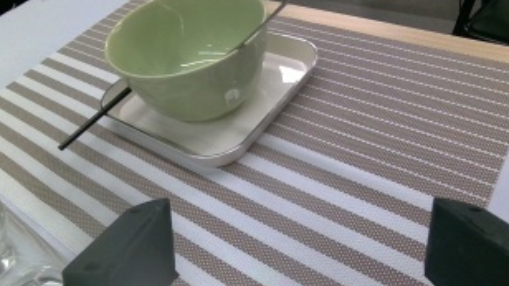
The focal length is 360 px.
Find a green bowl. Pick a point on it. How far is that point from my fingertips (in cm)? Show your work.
Where the fingertips would meet: pixel (297, 216), depth: about 11.2 cm
Green bowl: pixel (176, 60), depth: about 31.6 cm
Forward = object depth - fingertip depth = 31.6 - 11.2 = 20.4 cm
Right of the fingertips: about -9.1 cm
Down from the fingertips: about -12.6 cm
Total distance = sqrt(forward^2 + right^2 + down^2) = sqrt(20.4^2 + (-9.1)^2 + (-12.6)^2) = 25.6 cm
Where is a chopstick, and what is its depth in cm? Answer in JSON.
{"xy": [68, 141], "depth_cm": 27.3}
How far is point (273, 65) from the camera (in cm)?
32.4
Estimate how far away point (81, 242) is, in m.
0.245
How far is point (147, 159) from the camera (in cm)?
28.2
